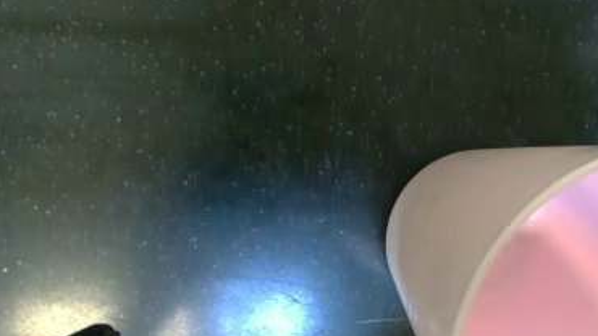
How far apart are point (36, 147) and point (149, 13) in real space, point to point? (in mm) They're about 50mm apart.
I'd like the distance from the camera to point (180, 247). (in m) Maybe 0.165m.
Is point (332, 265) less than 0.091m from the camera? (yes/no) no
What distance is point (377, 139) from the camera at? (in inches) Around 6.8in.
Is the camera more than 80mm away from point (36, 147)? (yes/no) yes
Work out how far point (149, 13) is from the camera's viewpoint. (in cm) It's 15.7cm away.
